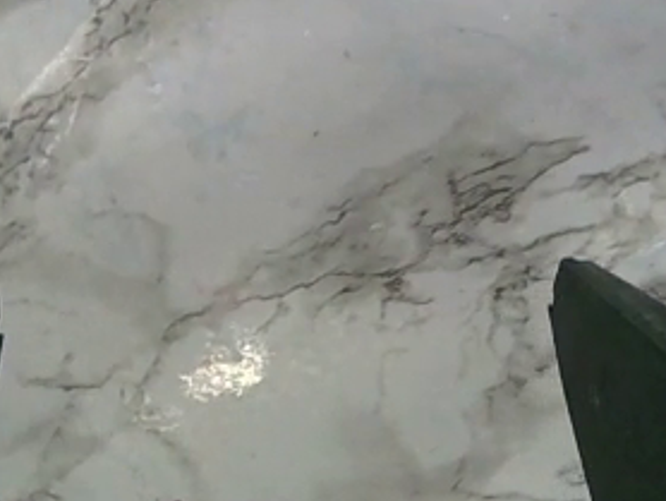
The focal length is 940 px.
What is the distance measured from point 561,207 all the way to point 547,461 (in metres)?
0.078

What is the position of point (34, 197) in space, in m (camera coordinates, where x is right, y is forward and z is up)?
(-0.090, 0.282, 0.016)

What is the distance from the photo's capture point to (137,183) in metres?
0.277

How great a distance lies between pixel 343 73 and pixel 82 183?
85 millimetres

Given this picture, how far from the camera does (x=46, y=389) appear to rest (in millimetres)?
299

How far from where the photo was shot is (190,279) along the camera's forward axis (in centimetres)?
28.3

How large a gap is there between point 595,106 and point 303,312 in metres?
0.103

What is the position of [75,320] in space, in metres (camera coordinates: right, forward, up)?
(-0.080, 0.291, -0.021)

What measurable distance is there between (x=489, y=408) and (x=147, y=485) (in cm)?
11.1

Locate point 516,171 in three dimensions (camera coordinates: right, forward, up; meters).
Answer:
(0.051, 0.264, 0.022)

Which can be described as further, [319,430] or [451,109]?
[319,430]

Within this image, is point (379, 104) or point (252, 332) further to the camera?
point (252, 332)

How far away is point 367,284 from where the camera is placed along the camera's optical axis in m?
0.278

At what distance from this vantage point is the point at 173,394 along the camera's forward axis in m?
0.294

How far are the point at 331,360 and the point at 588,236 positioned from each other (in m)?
0.083

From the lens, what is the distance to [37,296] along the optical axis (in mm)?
290

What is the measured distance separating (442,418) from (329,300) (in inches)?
1.93

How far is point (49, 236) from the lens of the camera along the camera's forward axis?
285 mm

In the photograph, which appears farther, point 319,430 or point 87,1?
point 319,430

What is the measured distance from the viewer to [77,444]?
303 mm

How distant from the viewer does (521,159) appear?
263 millimetres
